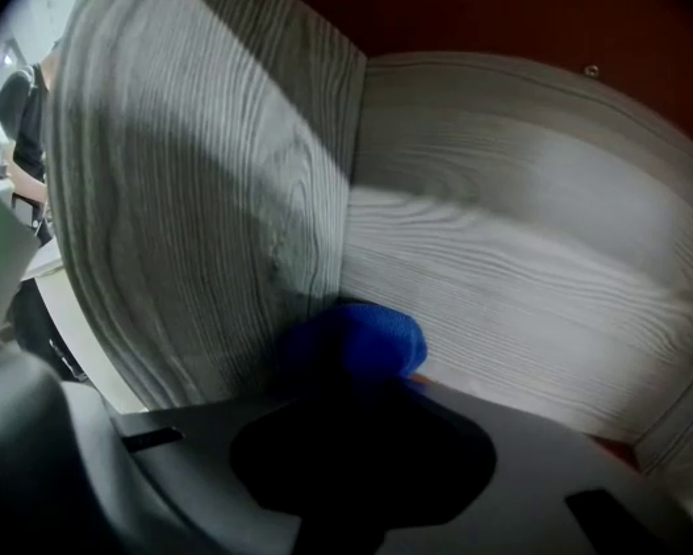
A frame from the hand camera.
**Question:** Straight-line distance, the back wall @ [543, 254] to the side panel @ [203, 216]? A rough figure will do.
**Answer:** About 16cm.

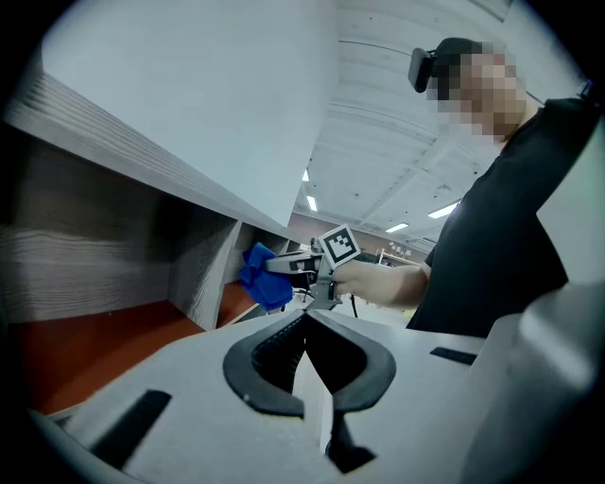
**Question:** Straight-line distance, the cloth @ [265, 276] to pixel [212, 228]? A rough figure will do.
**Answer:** About 14cm.

